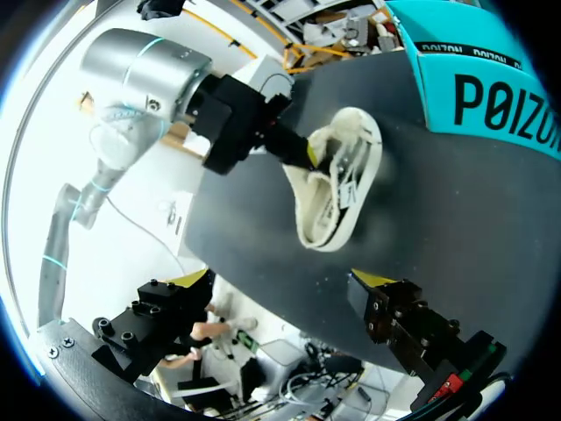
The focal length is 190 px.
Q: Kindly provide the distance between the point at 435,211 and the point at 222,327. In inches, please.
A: approx. 60.0 inches
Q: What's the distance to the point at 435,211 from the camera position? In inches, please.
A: approx. 7.8 inches
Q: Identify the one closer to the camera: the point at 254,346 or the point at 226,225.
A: the point at 226,225
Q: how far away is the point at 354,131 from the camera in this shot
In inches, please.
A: approx. 9.4 inches
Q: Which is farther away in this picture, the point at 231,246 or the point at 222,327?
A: the point at 222,327
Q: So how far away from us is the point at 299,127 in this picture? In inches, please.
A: approx. 17.1 inches
